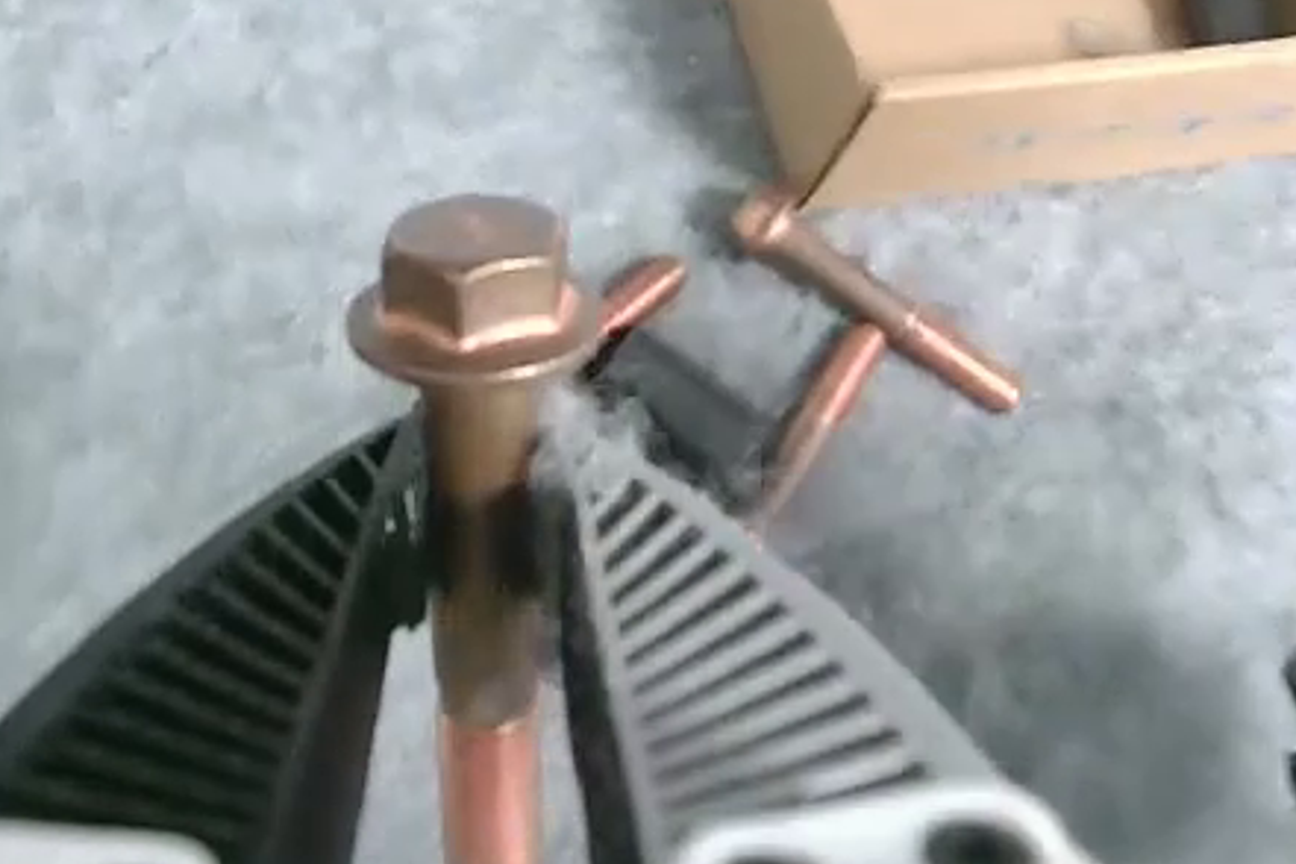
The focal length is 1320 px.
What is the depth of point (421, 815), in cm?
23.7
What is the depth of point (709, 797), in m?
0.081
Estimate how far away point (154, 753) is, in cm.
8.8
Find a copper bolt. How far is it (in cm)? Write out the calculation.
Location: (771, 230)
Endpoints: (742, 203), (1004, 411)
Size in the image = sqrt((1004 - 742)^2 + (411 - 203)^2) = 335 px
Physical size: about 7.2 cm
Distance from the camera = focal length * physical size / size in the image = 1320 * 7.2 / 335 = 28.4 cm
